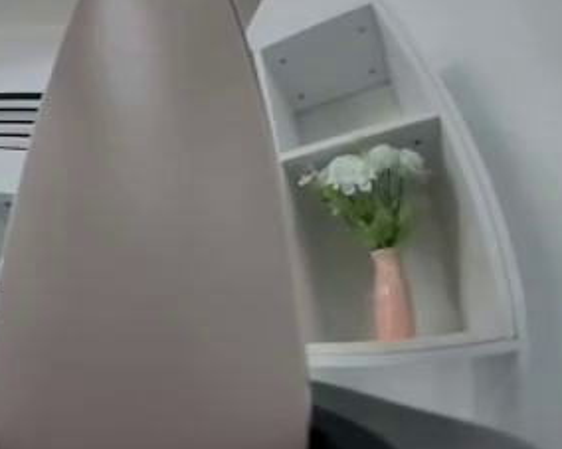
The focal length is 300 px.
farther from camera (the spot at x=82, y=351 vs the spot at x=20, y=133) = The spot at x=20, y=133.
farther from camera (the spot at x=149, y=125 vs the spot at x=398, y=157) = The spot at x=398, y=157.
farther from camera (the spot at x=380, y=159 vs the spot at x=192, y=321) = The spot at x=380, y=159.
